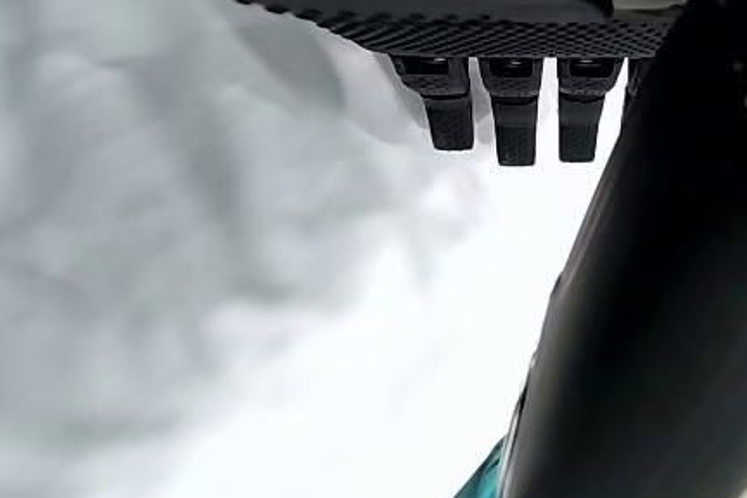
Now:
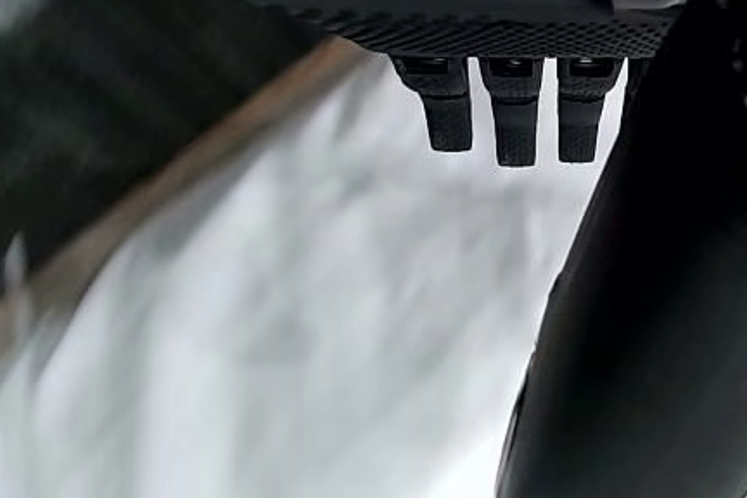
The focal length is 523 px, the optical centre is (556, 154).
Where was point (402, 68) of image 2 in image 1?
on the gripper
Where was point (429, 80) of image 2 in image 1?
on the gripper
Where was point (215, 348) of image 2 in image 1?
out of view
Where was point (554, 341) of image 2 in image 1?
on the gripper
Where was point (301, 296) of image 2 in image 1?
out of view
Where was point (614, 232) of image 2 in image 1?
on the gripper
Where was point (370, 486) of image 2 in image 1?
out of view
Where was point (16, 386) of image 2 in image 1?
out of view
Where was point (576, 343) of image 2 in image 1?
on the gripper
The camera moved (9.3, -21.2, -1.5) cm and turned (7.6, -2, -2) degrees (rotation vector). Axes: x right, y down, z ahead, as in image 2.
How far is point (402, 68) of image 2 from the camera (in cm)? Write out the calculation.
Match in image 1: it moves with the camera, so can't triangulate
Depth by eye ≈ 13.2 cm
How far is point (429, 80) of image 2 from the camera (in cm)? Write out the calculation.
Match in image 1: it moves with the camera, so can't triangulate
Depth by eye ≈ 14.1 cm
